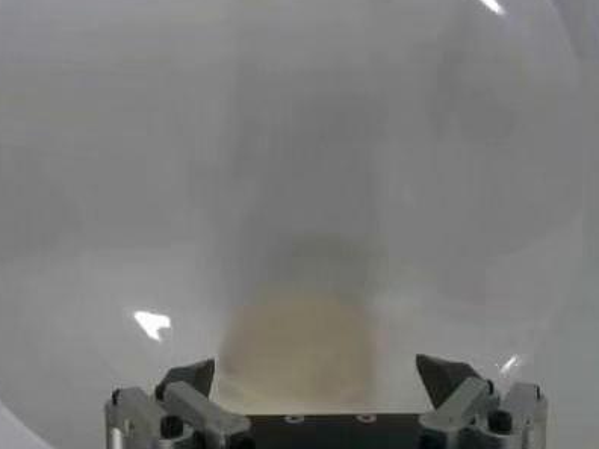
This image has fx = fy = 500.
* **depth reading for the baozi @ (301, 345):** 25 cm.
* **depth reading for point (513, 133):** 25 cm.
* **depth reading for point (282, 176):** 25 cm.
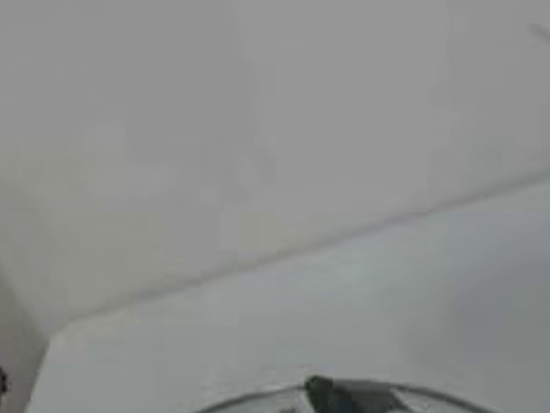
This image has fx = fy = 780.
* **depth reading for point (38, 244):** 68 cm.
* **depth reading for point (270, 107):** 66 cm.
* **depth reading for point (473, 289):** 57 cm.
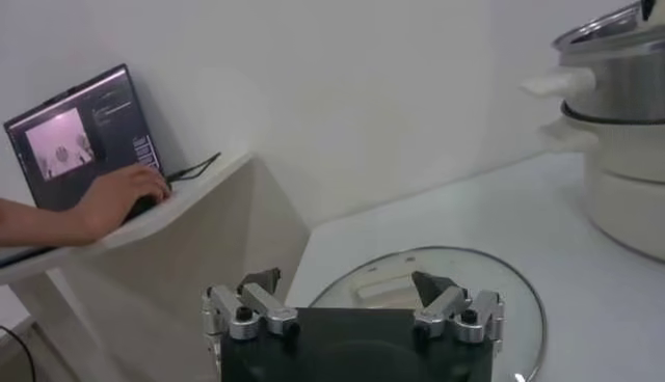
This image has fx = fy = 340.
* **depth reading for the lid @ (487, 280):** 39 cm.
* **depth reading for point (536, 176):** 56 cm.
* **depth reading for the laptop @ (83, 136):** 69 cm.
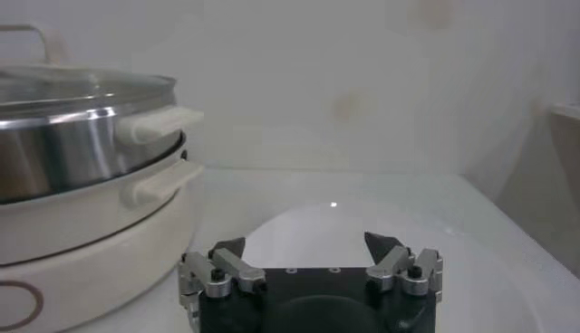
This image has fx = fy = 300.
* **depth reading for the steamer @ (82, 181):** 25 cm.
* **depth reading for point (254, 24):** 56 cm.
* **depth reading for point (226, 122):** 63 cm.
